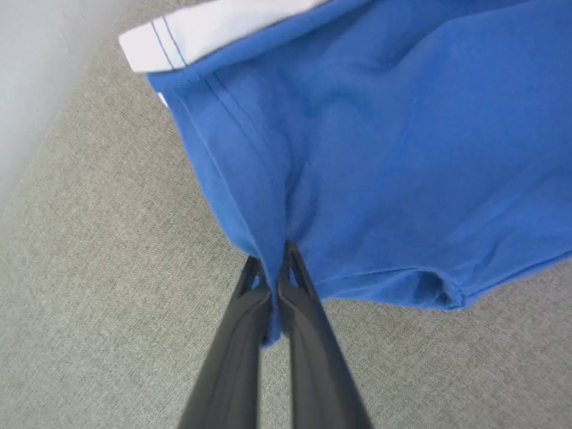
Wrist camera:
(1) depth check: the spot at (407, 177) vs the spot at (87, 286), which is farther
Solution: The spot at (87, 286).
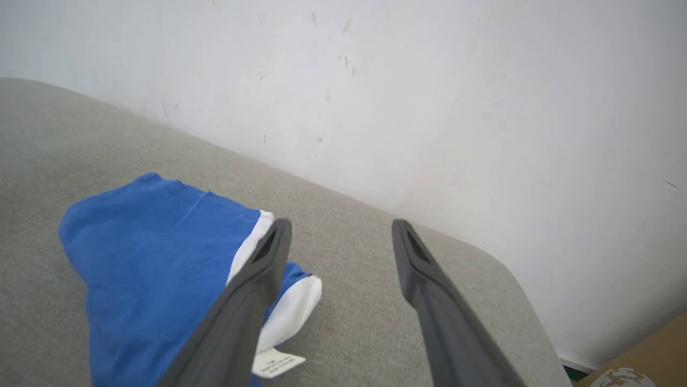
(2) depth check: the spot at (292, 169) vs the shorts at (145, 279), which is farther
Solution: The spot at (292, 169).
